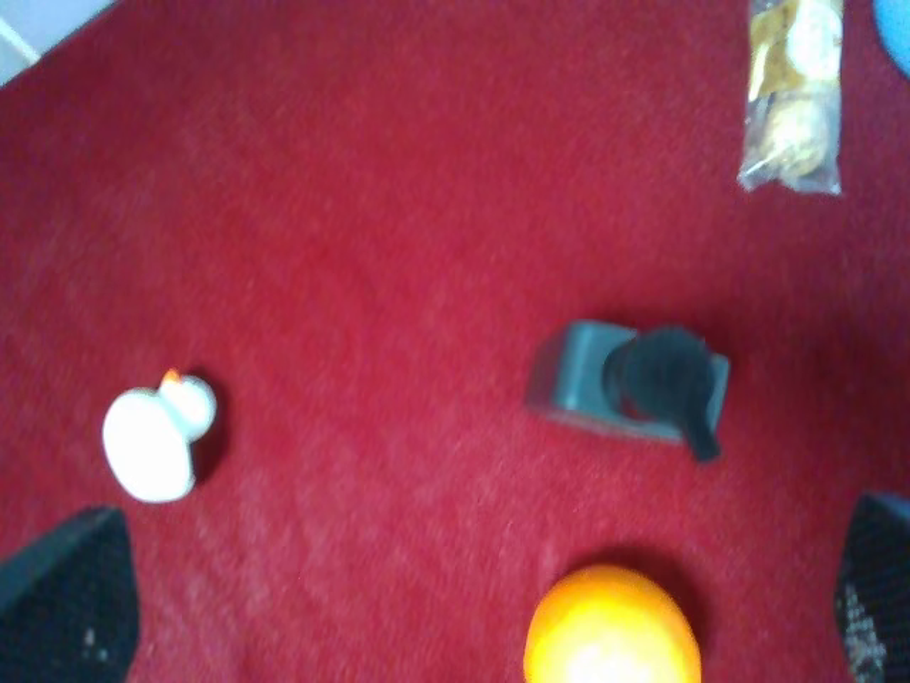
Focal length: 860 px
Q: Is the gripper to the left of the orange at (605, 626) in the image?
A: Yes.
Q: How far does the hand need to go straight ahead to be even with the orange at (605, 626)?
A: 178 millimeters.
